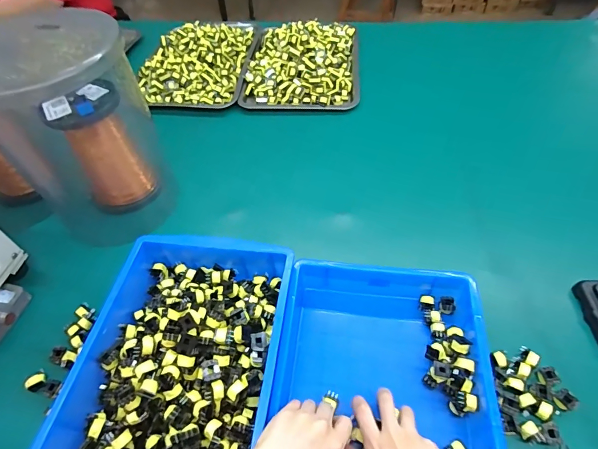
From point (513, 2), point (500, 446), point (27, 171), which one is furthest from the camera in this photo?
point (513, 2)

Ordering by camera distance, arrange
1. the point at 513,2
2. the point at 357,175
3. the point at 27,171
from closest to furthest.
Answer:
the point at 27,171 → the point at 357,175 → the point at 513,2

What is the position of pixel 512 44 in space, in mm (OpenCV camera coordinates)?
(576, -484, 994)

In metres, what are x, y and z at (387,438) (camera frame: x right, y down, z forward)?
(0.091, 0.221, 0.378)

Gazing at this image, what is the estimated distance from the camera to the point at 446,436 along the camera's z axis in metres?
0.424

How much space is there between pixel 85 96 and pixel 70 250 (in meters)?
0.273

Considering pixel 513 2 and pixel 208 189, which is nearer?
pixel 208 189

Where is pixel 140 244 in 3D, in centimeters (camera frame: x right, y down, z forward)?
(-23.0, 2.9, 51.9)

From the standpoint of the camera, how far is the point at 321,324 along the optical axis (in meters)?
0.515

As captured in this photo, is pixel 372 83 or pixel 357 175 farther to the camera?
pixel 372 83

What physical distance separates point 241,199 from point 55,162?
0.310 meters

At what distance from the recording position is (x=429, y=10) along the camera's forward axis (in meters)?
2.301

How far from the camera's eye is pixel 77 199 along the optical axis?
63.6cm

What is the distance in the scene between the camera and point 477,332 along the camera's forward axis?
0.443 metres

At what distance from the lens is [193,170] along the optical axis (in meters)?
0.668

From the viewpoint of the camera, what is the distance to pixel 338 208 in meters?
0.682

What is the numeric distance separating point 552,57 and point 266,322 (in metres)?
1.011

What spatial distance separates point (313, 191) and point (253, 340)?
0.337 meters

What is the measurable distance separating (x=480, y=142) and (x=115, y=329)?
2.345 feet

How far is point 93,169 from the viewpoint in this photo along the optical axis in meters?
0.614

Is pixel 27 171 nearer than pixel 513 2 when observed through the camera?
Yes

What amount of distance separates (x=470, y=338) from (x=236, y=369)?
28.9cm

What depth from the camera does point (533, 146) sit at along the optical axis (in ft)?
2.234
